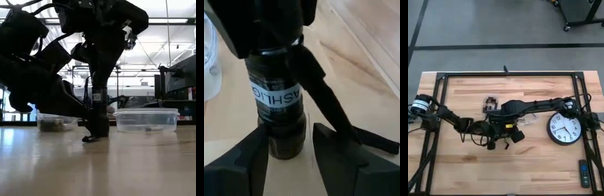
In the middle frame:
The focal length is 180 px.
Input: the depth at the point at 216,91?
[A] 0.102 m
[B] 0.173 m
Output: B
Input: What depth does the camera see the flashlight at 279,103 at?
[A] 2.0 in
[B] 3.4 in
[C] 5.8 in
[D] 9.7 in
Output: B
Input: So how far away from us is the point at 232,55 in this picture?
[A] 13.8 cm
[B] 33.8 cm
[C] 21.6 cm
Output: C
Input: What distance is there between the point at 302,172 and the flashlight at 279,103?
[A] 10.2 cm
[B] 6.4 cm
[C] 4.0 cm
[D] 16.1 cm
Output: B
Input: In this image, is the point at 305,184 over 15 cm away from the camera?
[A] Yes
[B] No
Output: B
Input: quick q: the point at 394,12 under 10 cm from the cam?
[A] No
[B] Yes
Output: A
